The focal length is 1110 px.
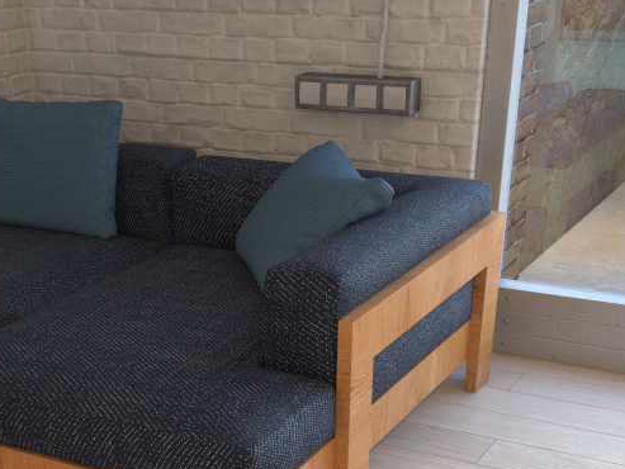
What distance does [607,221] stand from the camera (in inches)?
144

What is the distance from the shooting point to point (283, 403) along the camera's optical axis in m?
2.48

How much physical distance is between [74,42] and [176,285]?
4.81ft

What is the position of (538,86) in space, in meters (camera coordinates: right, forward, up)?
(0.68, 3.68, 0.42)

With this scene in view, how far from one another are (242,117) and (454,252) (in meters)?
1.20

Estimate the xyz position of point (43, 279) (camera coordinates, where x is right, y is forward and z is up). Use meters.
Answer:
(-0.79, 3.30, -0.12)

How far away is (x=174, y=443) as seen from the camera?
2352mm

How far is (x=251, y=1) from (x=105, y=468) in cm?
194

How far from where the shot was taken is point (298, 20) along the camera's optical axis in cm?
388

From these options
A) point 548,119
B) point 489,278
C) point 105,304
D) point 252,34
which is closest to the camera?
point 105,304

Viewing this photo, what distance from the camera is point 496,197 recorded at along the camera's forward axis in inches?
147

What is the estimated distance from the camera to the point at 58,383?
2571 mm

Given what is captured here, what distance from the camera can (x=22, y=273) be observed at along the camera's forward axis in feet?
10.9

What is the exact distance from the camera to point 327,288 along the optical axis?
258cm

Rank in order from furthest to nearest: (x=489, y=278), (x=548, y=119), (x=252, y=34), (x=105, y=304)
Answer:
(x=252, y=34) > (x=548, y=119) > (x=489, y=278) > (x=105, y=304)

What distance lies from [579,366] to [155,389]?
1740 mm

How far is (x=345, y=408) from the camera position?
2.63 metres

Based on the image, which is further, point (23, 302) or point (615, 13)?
point (615, 13)

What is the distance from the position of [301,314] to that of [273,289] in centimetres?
9

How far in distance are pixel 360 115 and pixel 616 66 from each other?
0.79m

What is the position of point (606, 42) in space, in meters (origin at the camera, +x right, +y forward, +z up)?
(0.84, 3.56, 0.52)

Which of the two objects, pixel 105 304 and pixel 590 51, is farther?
pixel 590 51
